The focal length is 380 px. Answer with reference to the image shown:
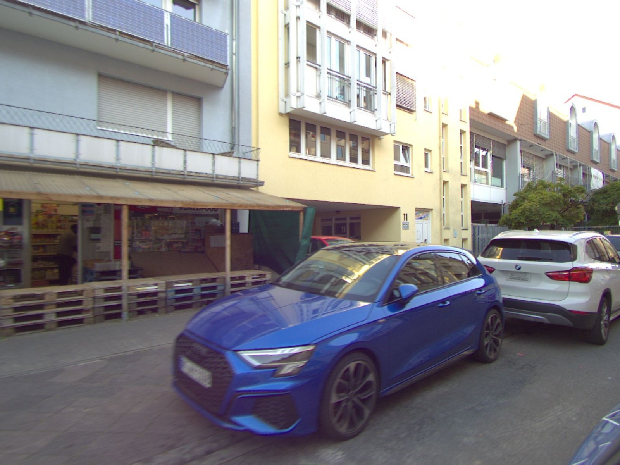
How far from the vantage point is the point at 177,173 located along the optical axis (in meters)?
9.21

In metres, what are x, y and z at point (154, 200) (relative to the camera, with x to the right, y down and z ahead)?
(-2.81, -0.55, 6.91)

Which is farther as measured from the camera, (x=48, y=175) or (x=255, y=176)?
(x=255, y=176)

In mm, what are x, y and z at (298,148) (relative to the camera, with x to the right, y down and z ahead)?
(-393, -2756, 13107)

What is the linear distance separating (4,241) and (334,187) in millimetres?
9693

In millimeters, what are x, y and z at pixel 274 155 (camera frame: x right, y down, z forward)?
(-1132, -2372, 12323)

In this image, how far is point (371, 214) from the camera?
710 inches

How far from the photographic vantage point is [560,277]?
538 cm

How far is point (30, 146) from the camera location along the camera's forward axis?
7.46 m

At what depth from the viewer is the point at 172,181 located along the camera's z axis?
403 inches

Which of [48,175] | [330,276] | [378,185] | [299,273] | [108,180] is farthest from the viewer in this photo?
[378,185]

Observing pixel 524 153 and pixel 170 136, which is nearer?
pixel 170 136

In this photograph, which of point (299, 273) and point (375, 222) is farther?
point (375, 222)

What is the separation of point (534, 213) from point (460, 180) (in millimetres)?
4492

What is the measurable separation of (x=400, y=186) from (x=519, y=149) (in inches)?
548

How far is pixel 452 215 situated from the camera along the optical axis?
1950cm

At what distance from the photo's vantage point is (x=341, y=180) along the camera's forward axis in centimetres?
1432

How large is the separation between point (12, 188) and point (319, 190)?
9303 millimetres

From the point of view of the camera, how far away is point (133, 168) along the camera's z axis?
338 inches

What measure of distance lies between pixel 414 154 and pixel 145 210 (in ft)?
39.6

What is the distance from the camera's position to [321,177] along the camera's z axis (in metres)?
13.6

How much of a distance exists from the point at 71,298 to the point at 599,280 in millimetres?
7827

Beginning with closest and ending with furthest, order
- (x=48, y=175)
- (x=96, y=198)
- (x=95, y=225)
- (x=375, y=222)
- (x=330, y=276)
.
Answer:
(x=330, y=276) < (x=96, y=198) < (x=48, y=175) < (x=95, y=225) < (x=375, y=222)
